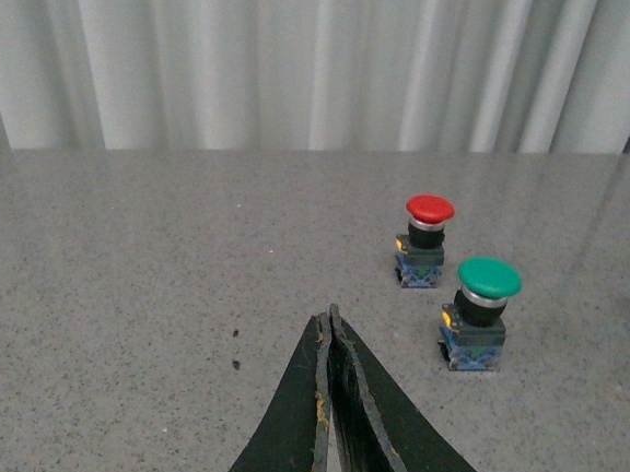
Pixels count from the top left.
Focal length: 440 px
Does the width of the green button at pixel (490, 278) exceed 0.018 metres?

yes

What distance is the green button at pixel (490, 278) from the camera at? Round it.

0.28 metres

